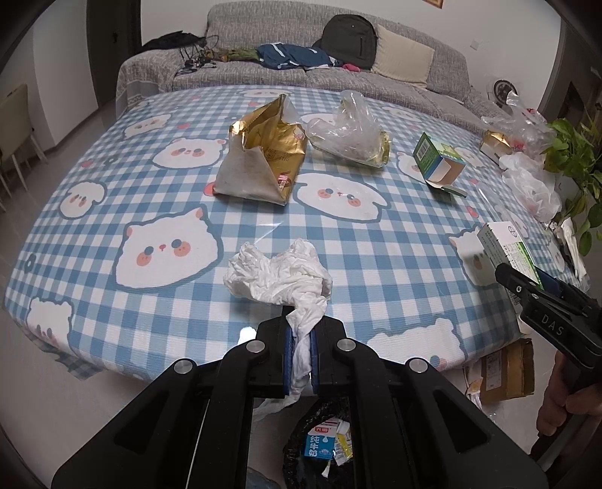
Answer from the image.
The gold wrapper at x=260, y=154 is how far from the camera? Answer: Roughly 17.5 cm.
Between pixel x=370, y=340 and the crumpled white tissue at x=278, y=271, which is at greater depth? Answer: It's pixel x=370, y=340.
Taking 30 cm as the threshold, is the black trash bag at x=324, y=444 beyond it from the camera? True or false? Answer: True
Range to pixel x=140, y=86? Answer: Somewhere near 67.4 cm.
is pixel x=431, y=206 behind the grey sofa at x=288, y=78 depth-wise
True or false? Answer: False
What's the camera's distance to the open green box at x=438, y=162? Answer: 26.0 cm, roughly.
